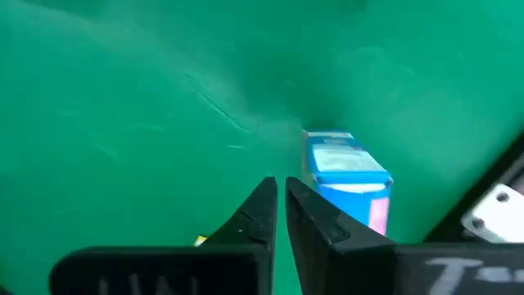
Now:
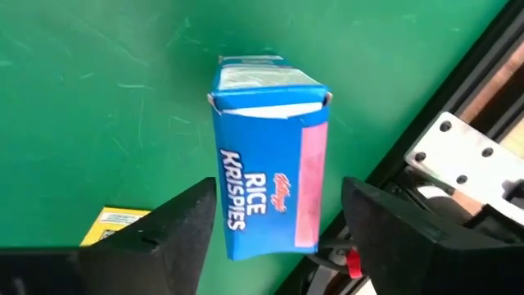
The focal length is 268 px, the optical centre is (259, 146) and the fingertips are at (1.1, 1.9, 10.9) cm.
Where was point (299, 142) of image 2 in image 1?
[369, 208]
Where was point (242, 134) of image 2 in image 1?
[333, 197]
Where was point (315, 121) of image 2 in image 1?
[380, 196]
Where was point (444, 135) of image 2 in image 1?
[501, 204]
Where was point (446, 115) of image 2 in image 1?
[502, 187]
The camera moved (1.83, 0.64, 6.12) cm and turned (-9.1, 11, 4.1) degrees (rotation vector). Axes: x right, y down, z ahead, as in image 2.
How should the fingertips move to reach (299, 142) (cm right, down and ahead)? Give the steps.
Same point in image 1: (369, 208)
Lens distortion: small, but the point shifts too little to triangulate reliably
Estimated depth ~ 9.2 cm
Right of the camera = (x - centre x) * depth / focal length = (299 - 259) * 9.2 / 268 = 1.4 cm
Down from the camera = (y - centre y) * depth / focal length = (142 - 146) * 9.2 / 268 = -0.1 cm
Offset = (right, down, depth) - fingertips = (1.4, -0.1, 9.2) - (1.1, 1.9, 10.9) = (0.3, -2.0, -1.7) cm
Between the fingers? no
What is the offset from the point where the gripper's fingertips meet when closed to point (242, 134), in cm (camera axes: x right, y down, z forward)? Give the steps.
Same point in image 1: (333, 197)
Lens distortion: small
With the camera's turn undone = (333, 197) rotated by (9.1, -11, -4.1) degrees = (281, 149)
Disparity in x = 281 - 242 = 39 px
Pixels from centre = 281 - 259 = 22 px
Depth = (focal length * move right - pixels from centre * move ahead) / disparity = (268 * 1.83 - 22 * 6.12) / 39 = (490.44 - 134.64) / 39 = 355.8 / 39 = 9.1 cm
Right of the camera = (x - centre x) * depth / focal length = (242 - 259) * 9.1 / 268 = -0.6 cm
Down from the camera = (y - centre y) * depth / focal length = (134 - 146) * 9.1 / 268 = -0.4 cm
Offset = (right, down, depth) - fingertips = (-0.6, -0.4, 9.1) - (1.1, 1.9, 10.9) = (-1.7, -2.3, -1.8) cm
Between the fingers? no
